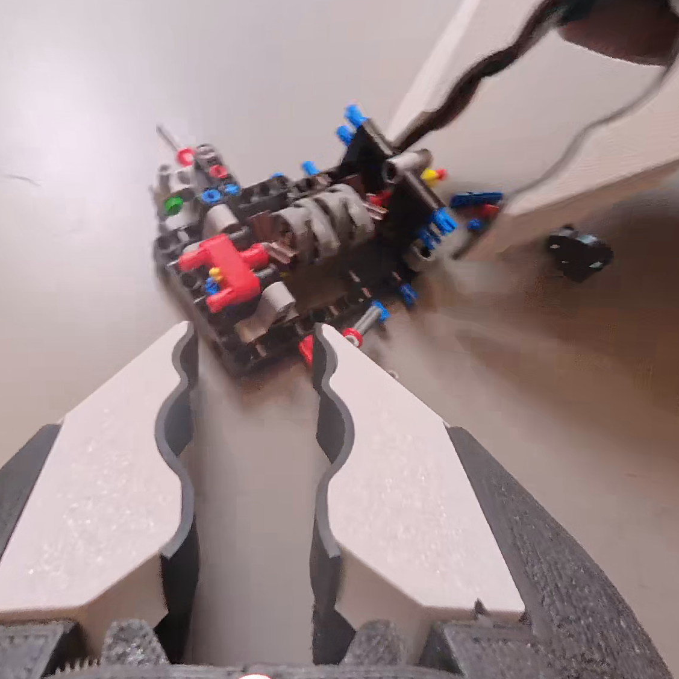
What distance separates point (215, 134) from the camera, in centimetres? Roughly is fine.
approximately 20 cm

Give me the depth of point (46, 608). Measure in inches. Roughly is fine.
approximately 2 in

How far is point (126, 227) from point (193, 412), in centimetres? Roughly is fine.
approximately 7 cm

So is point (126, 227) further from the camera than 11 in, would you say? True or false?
false

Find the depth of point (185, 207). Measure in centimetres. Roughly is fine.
approximately 17 cm

